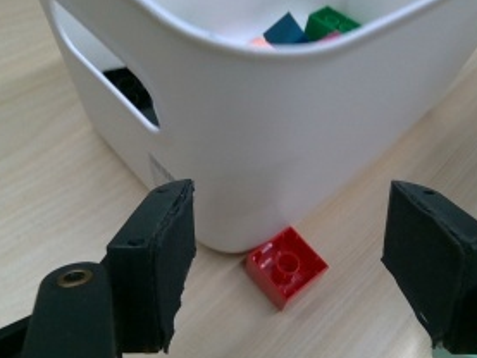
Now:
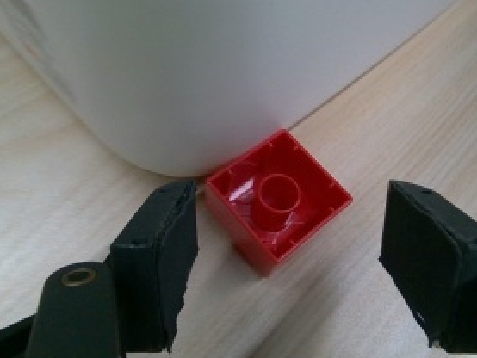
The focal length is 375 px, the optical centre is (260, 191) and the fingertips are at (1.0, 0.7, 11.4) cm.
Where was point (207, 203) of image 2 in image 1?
[246, 269]
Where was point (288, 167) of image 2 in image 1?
[293, 248]
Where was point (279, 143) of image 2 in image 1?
[288, 234]
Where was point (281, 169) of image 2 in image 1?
[289, 249]
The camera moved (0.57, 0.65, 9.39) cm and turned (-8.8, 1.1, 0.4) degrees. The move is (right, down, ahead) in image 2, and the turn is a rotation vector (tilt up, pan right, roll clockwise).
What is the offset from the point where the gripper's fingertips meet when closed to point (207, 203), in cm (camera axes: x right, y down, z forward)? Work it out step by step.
Same point in image 1: (246, 269)
Lens distortion: small
Corrected for the turn = (246, 269) rotated by (8.8, -1.1, -0.4) degrees = (239, 210)
Disparity in x = 239 - 207 = 32 px
Pixels from centre = 239 - 260 = -21 px
Depth = (focal length × move right - pixels from centre × move ahead) / disparity = (375 × 0.57 - (-21) × 9.39) / 32 = (213.75 - (-197.19)) / 32 = 410.94 / 32 = 12.8 cm
Right of the camera = (x - centre x) × depth / focal length = (207 - 260) × 12.8 / 375 = -1.8 cm
Down from the camera = (y - centre y) × depth / focal length = (203 - 191) × 12.8 / 375 = 0.4 cm
Offset = (right, down, depth) - fingertips = (-1.8, 0.4, 12.8) - (1.0, 0.7, 11.4) = (-2.8, -0.3, 1.4) cm
Between the fingers? maybe
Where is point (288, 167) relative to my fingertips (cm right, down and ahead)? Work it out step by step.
Same point in image 1: (293, 248)
Lens distortion: small
Corrected for the turn = (293, 248) rotated by (8.8, -1.1, -0.4) degrees = (286, 190)
Disparity in y = 190 - 167 = 23 px
Pixels from centre = 190 - 191 = -1 px
Depth = (focal length × move down - pixels from centre × move ahead) / disparity = (375 × 0.65 - (-1) × 9.39) / 23 = (243.75 - (-9.39)) / 23 = 253.14 / 23 = 11.0 cm
Right of the camera = (x - centre x) × depth / focal length = (288 - 260) × 11.0 / 375 = 0.8 cm
Down from the camera = (y - centre y) × depth / focal length = (167 - 191) × 11.0 / 375 = -0.7 cm
Offset = (right, down, depth) - fingertips = (0.8, -0.7, 11.0) - (1.0, 0.7, 11.4) = (-0.2, -1.4, -0.4) cm
Between the fingers? maybe
